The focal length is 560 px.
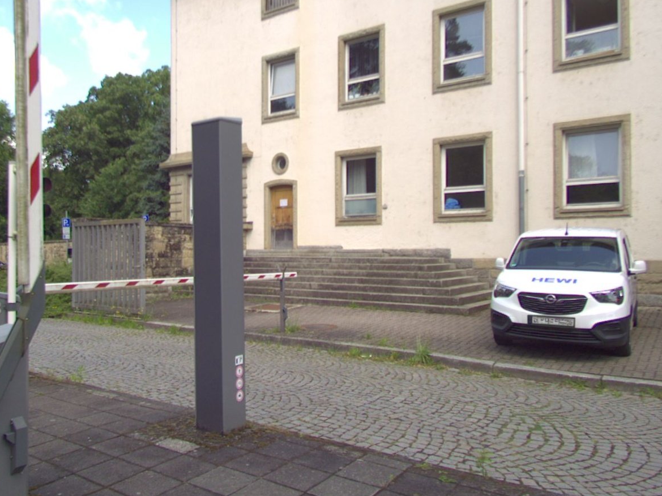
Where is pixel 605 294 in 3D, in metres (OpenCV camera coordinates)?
(3.71, 0.63, 8.53)

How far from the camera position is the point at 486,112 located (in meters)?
15.5

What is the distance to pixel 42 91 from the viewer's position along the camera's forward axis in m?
2.40

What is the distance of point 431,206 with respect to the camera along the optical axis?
1618 centimetres

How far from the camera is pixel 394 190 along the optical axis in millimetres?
16735

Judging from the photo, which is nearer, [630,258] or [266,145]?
[630,258]

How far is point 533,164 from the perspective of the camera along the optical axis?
14928mm

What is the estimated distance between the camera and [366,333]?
1018 cm

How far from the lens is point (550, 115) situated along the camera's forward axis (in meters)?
14.7

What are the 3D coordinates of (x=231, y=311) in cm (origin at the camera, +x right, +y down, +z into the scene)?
(-231, 145, 1295)

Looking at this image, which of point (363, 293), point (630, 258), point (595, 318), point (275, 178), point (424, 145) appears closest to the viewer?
point (595, 318)

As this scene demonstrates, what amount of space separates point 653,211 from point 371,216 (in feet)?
22.2

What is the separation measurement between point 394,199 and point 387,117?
2342 mm

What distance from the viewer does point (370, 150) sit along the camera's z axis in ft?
55.9

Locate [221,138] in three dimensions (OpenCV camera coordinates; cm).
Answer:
(-75, -73, 378)

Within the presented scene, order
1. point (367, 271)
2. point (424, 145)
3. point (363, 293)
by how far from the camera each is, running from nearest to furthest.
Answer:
point (363, 293) → point (367, 271) → point (424, 145)

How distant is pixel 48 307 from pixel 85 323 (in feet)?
8.32

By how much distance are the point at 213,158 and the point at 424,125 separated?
1321 centimetres

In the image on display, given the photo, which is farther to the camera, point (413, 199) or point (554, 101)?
point (413, 199)

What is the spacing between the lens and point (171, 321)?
459 inches

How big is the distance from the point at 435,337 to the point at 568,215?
641 centimetres

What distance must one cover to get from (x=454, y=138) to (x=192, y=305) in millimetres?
8207

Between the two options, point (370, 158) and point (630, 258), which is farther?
point (370, 158)
